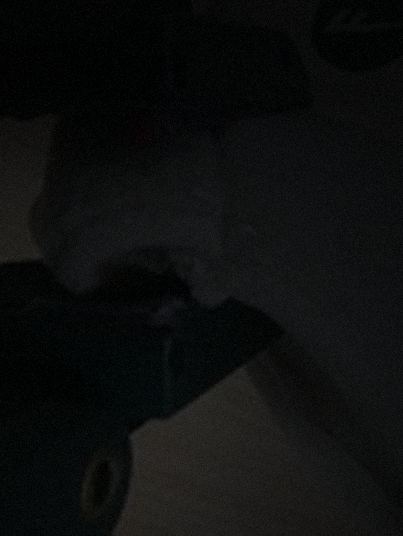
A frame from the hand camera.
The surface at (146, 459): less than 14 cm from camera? nope
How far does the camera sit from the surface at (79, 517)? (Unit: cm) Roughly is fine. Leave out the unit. 8
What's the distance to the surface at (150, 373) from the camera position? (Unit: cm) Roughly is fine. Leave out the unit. 8
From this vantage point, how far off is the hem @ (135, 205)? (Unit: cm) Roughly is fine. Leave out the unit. 9
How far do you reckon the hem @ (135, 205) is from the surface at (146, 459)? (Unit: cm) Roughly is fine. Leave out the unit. 22
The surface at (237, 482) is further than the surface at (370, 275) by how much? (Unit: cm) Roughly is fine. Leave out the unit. 22
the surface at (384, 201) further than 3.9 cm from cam yep
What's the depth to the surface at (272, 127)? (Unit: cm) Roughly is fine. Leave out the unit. 10
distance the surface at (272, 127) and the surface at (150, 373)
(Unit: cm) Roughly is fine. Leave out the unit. 3
